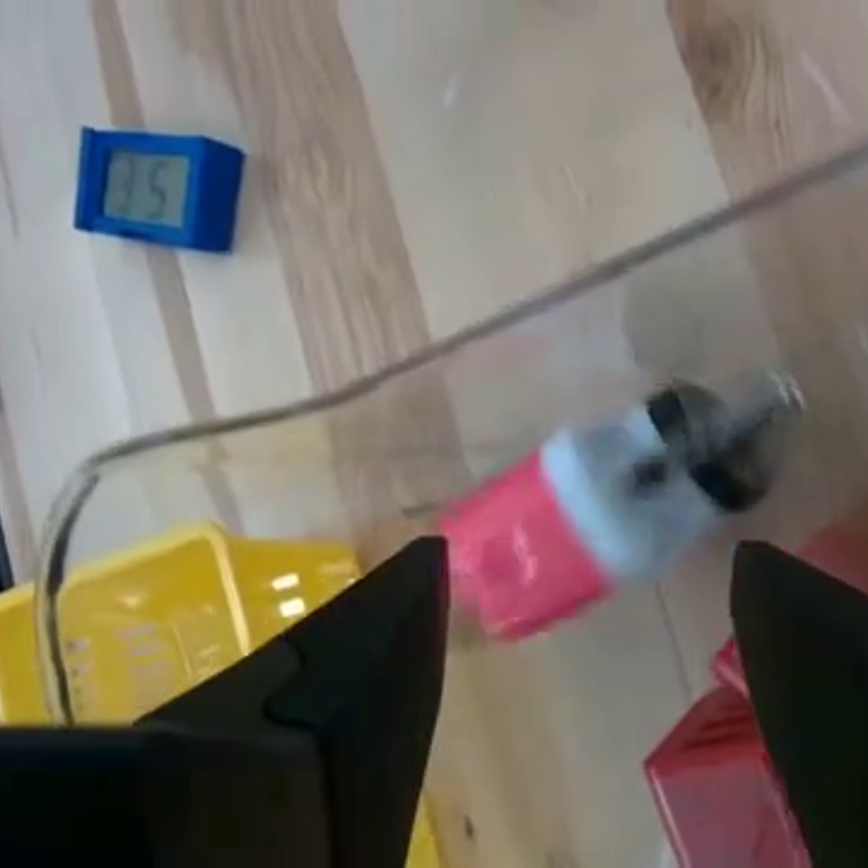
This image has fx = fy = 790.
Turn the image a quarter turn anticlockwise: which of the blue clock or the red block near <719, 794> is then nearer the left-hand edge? The blue clock.
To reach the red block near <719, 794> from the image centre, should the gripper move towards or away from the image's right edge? Towards.
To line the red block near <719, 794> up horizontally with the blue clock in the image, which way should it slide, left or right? Left.
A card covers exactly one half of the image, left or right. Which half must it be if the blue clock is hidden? Left.
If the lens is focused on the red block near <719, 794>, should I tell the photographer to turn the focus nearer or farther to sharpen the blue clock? Farther.
